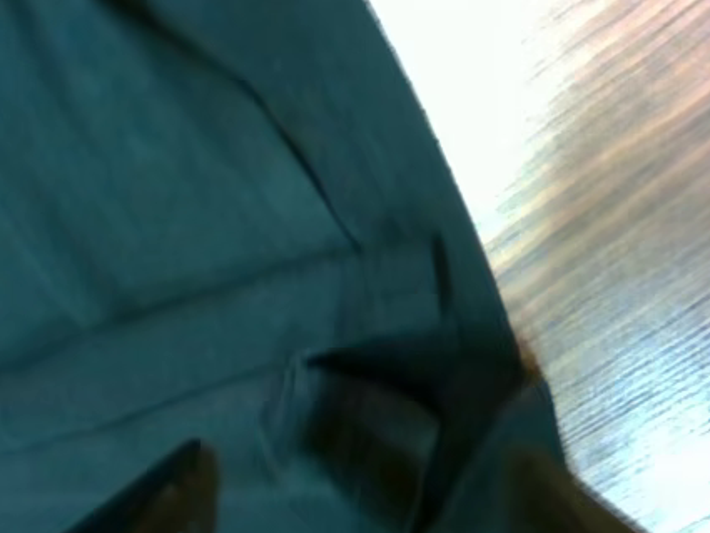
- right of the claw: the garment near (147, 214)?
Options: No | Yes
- No
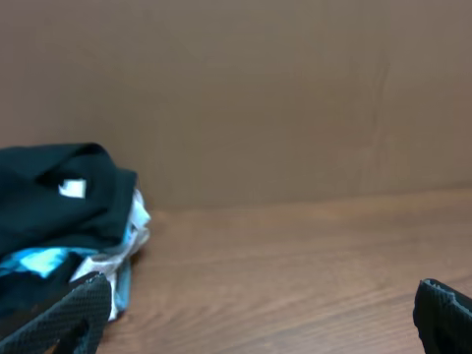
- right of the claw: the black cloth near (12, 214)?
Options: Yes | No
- No
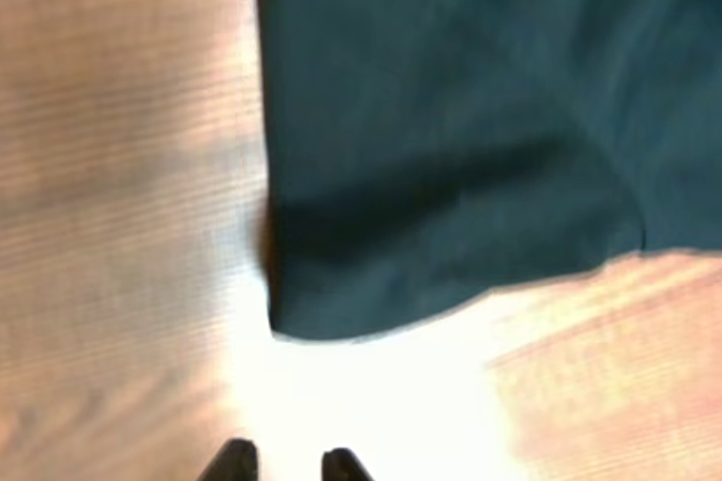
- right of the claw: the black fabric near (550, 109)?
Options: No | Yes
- Yes
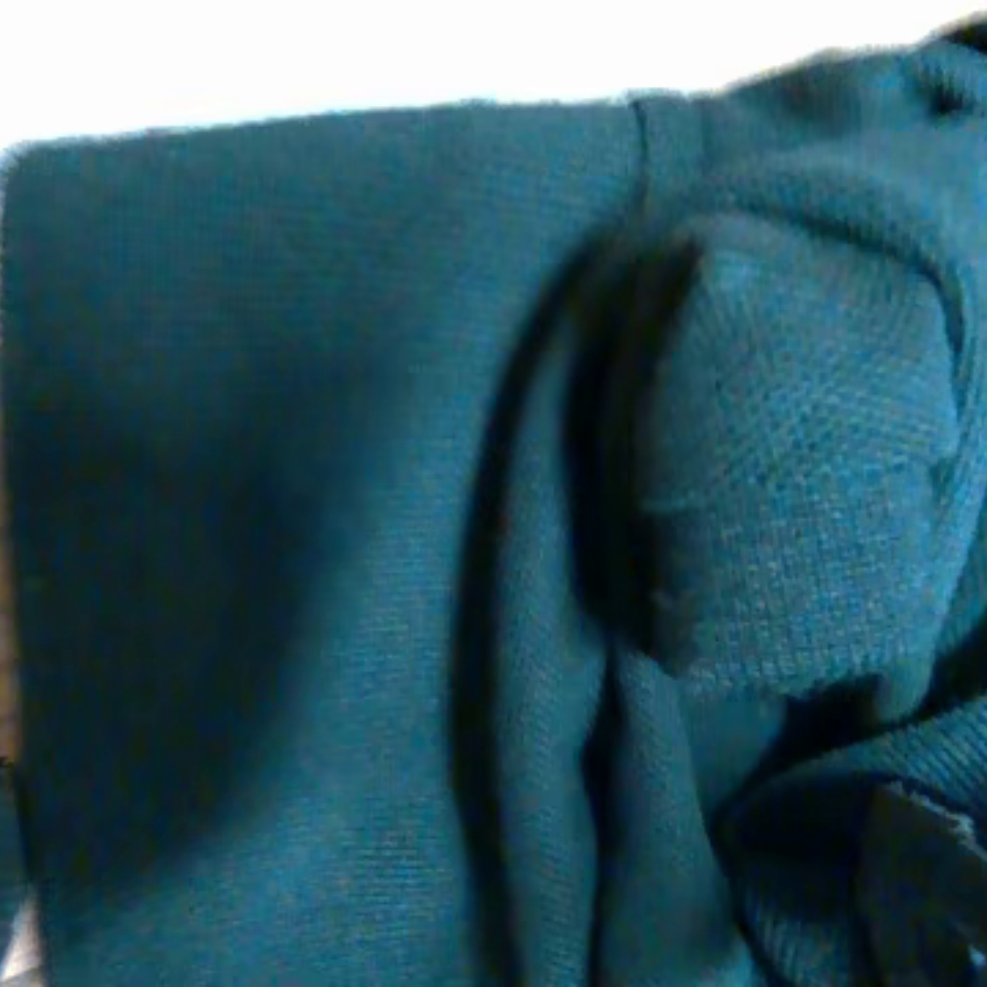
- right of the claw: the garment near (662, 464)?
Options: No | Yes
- Yes
